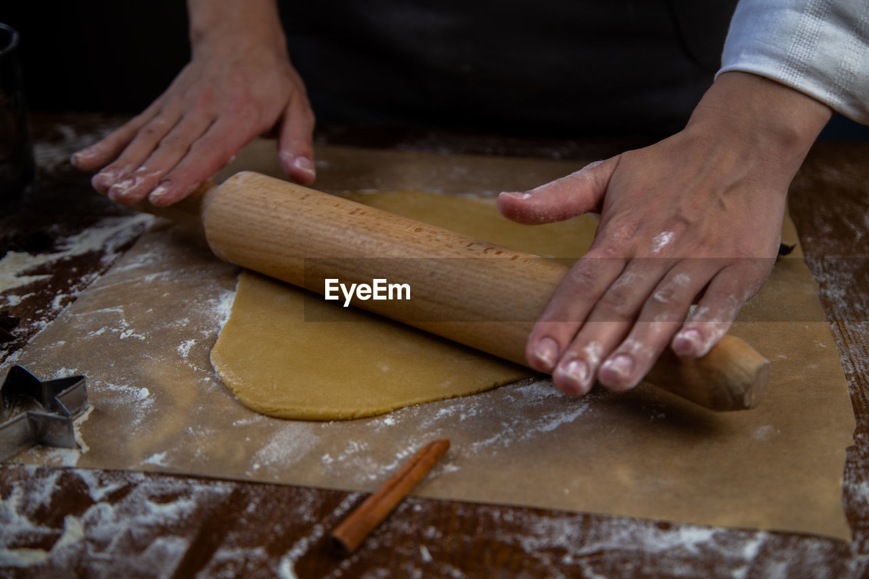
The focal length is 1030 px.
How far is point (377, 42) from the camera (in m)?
0.956
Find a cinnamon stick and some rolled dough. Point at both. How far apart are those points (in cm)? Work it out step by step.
Cinnamon stick: pixel (387, 497), depth ≈ 52.9 cm
Rolled dough: pixel (362, 338), depth ≈ 65.5 cm
Offset in the image plane ≈ 7.9 cm
Depth offset = 65.5 - 52.9 = 12.6 cm
Distance = √(offset in the image plane² + depth offset²) = √(7.9² + 12.6²) = 14.9 cm
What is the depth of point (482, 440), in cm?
57.6
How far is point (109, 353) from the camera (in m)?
0.641
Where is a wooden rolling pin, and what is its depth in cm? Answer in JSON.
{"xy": [431, 275], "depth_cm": 63.3}
